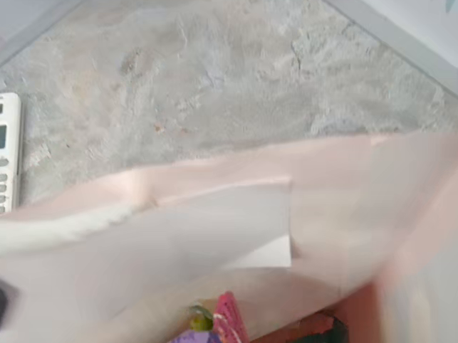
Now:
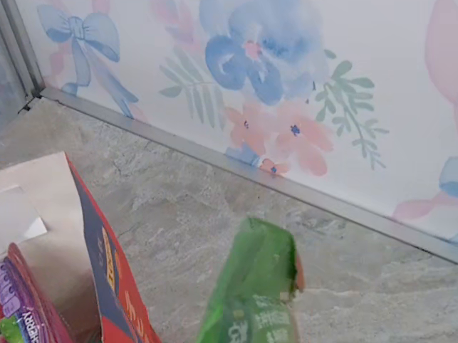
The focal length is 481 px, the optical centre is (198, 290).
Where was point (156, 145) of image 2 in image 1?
[359, 32]
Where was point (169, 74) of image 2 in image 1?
out of view
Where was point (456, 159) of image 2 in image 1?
out of view
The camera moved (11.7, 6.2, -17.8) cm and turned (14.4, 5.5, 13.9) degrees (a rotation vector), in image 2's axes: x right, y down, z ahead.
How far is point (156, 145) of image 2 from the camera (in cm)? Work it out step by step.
Same point in image 1: (359, 32)
Lens distortion: small, but non-square pixels can throw off triangulation
Estimated depth ≈ 66.5 cm
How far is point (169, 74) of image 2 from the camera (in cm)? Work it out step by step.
Same point in image 1: out of view, so can't triangulate
Estimated depth ≈ 62.3 cm
